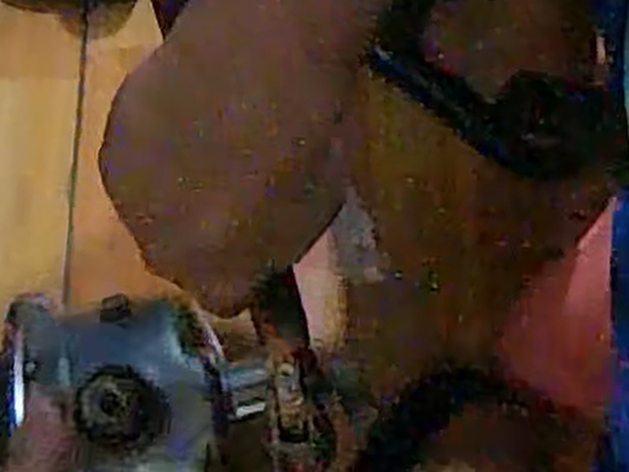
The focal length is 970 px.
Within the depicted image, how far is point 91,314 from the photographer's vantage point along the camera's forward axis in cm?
55.2

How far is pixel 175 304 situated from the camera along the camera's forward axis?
1.809 feet

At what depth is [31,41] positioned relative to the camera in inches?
29.48

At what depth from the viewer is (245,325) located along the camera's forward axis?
1.796ft

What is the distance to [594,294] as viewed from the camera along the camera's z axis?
550 millimetres

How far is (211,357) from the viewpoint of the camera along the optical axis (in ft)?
1.757

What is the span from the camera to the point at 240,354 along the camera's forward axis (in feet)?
1.776
